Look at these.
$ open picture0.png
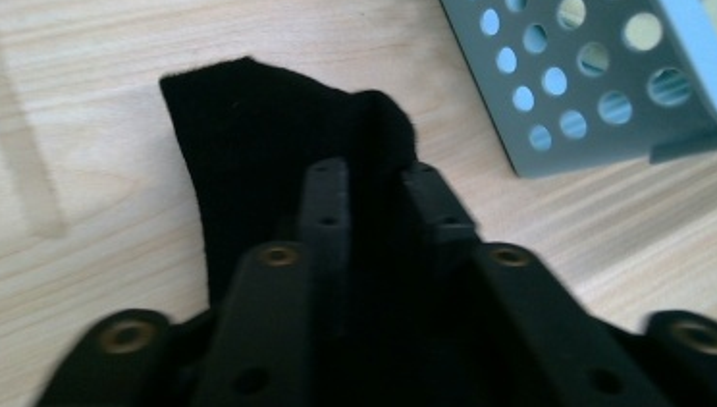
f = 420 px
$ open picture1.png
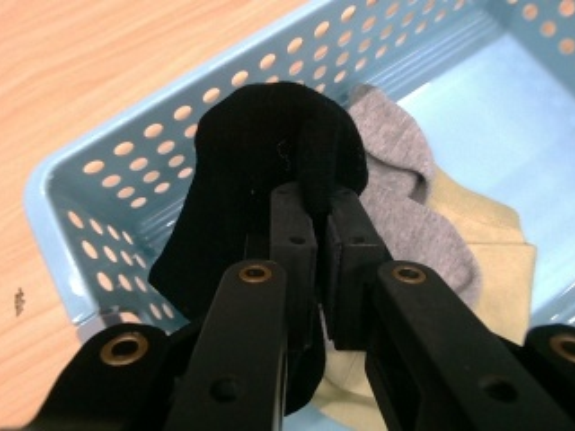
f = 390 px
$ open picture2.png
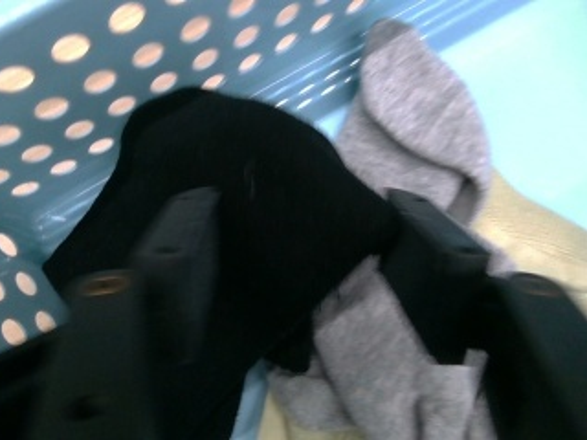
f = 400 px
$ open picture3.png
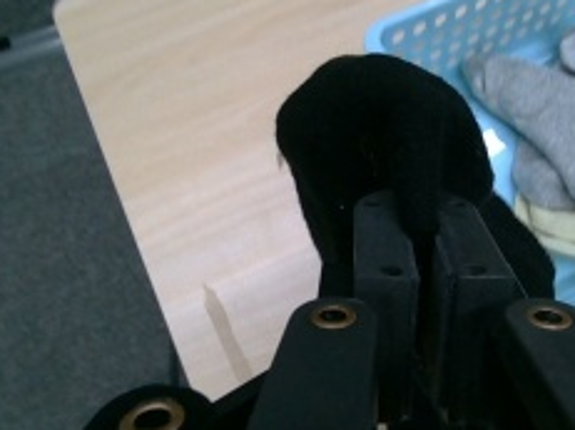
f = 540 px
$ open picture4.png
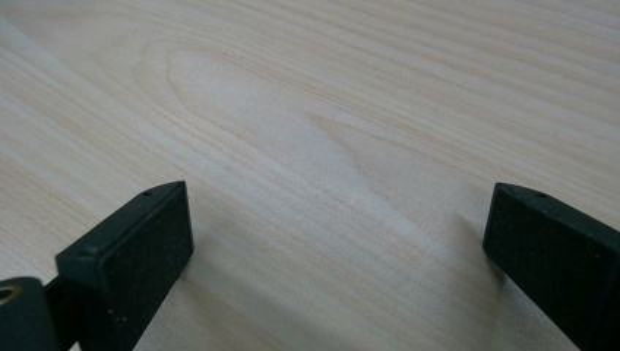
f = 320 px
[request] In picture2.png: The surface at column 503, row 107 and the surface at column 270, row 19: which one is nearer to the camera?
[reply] surface at column 270, row 19
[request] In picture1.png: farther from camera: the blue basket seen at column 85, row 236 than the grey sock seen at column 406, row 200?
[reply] No
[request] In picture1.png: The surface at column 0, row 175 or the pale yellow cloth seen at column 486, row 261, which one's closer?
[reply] pale yellow cloth seen at column 486, row 261
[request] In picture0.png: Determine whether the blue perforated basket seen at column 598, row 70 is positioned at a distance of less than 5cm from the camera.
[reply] No
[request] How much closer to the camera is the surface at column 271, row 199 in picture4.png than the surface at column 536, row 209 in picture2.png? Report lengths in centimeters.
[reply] 4.5
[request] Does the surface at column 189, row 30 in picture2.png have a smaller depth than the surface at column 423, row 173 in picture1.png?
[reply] Yes
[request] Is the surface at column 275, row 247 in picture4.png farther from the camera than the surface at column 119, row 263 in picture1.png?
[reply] No
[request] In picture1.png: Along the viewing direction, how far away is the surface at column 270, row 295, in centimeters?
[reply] 7.0
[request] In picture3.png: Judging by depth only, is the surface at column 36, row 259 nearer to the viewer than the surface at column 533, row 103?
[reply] No
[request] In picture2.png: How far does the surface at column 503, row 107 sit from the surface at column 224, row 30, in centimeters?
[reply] 11.7
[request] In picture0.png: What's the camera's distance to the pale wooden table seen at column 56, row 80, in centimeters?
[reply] 12.6
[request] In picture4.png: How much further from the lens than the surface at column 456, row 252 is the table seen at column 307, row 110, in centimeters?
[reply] 2.6
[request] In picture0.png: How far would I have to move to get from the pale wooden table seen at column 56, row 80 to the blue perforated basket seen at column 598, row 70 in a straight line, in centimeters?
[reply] 16.3
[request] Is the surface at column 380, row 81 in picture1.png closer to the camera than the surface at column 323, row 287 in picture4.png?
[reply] No
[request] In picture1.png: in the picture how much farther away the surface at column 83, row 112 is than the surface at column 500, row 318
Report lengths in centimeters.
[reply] 6.1
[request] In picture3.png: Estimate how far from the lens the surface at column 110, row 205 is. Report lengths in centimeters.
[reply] 112.8
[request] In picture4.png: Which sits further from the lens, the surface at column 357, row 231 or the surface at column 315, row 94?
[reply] surface at column 315, row 94
